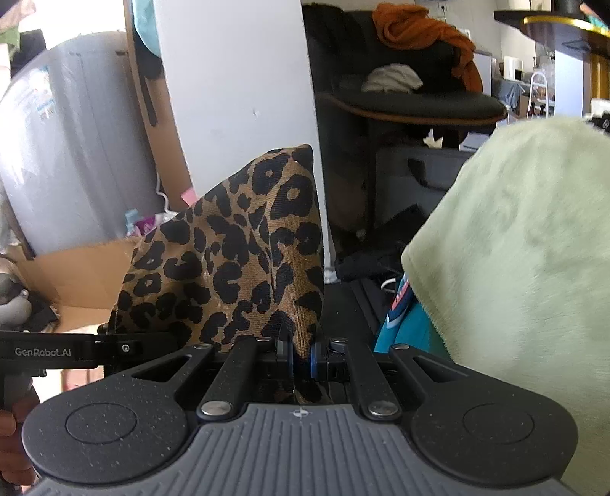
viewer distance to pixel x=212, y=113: 39.8 cm
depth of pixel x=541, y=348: 10.1 cm
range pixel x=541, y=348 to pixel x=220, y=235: 20.2 cm
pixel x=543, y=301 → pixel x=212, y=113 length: 47.4 cm
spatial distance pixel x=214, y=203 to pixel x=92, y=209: 62.7 cm
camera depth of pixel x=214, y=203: 17.4 cm
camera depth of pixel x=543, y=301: 10.5 cm
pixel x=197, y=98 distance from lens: 37.8 cm
